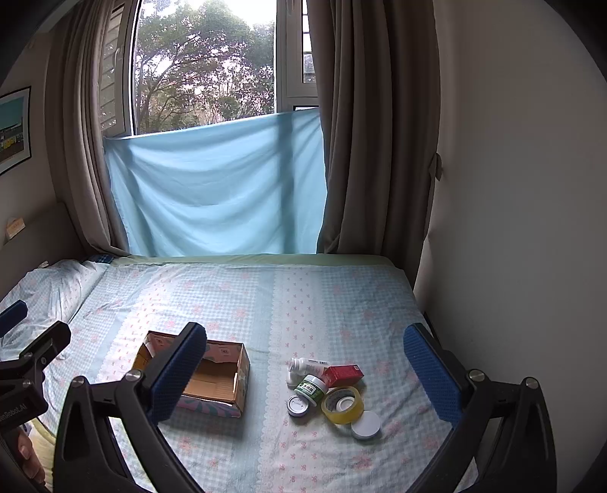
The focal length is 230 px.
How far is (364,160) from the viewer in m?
0.798

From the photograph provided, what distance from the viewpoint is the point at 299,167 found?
1.046 meters

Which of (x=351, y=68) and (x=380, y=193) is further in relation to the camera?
(x=380, y=193)

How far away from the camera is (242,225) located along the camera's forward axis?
47.46 inches

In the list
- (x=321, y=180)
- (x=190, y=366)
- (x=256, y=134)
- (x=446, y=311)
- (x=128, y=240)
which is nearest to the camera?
(x=190, y=366)

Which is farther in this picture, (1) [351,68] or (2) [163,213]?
(2) [163,213]

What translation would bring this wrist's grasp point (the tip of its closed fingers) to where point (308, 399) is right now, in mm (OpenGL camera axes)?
(9, -291, -349)

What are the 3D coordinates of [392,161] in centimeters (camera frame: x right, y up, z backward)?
(35.8, 39.9, -84.0)

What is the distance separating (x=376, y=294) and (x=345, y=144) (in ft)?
1.860

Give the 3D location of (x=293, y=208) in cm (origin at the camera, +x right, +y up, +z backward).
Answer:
(-5.6, 26.3, -116.1)

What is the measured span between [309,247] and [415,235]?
581 mm

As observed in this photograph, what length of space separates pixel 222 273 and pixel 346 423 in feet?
2.440

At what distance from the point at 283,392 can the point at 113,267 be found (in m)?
1.123

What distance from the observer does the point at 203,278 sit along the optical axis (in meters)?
0.916

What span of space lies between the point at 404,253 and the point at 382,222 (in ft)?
0.625

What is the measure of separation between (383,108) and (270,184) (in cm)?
63.6

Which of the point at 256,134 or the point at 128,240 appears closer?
the point at 256,134

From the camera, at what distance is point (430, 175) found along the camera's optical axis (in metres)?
0.785

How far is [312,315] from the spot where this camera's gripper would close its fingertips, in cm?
64.6

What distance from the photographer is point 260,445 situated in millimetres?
411

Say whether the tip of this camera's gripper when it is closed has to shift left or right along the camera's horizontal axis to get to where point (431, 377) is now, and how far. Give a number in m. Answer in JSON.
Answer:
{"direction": "right", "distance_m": 0.055}

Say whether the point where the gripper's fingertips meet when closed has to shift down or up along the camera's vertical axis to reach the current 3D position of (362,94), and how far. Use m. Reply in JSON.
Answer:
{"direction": "up", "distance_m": 0.619}

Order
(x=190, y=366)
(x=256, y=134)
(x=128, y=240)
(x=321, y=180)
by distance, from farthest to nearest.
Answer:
(x=128, y=240) > (x=321, y=180) > (x=256, y=134) > (x=190, y=366)

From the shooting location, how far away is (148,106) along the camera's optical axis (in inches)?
32.96

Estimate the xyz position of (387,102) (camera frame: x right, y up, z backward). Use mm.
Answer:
(308, 585, -678)

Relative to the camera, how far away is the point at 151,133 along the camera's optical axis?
0.921 metres

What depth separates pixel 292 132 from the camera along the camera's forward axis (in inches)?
37.52
